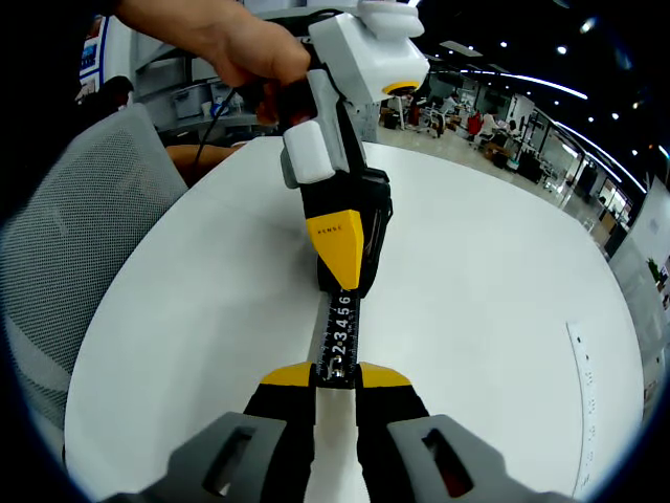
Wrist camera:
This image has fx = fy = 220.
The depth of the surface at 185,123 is 37 inches.
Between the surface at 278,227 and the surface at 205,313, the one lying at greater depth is the surface at 278,227.
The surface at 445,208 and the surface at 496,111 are 239 inches apart.
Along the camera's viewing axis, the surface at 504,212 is 13 inches out.
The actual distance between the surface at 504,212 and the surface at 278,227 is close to 16 inches.
